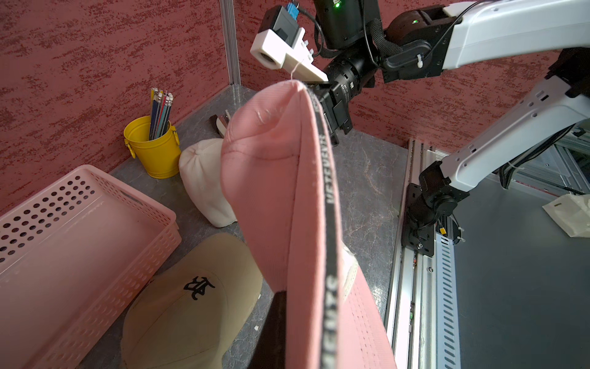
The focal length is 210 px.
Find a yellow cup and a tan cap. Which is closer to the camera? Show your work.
Yellow cup: at (158, 152), depth ≈ 48.2 cm
Tan cap: at (187, 315), depth ≈ 30.0 cm
Comparison: 30.0 < 48.2
Closer to the camera: tan cap
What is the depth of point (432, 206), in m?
0.453
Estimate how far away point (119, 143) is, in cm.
55.6
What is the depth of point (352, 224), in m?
0.516
